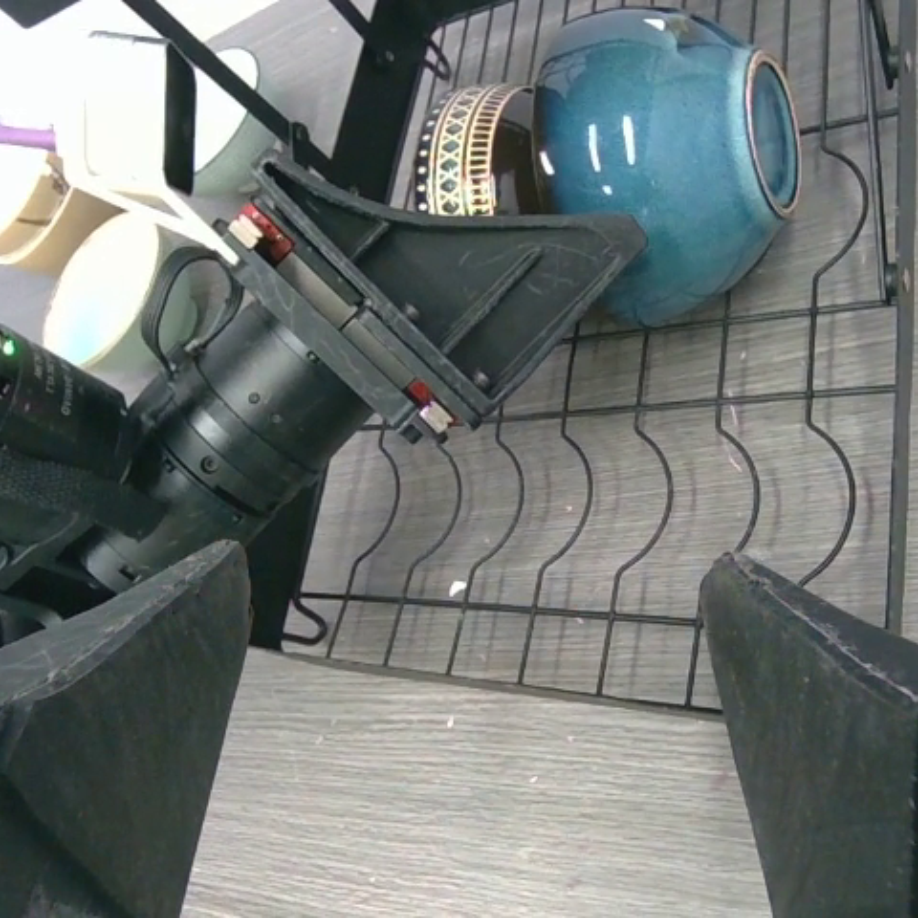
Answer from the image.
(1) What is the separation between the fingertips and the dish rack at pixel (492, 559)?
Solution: 0.245 metres
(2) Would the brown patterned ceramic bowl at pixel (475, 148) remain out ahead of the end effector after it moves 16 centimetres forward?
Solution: Yes
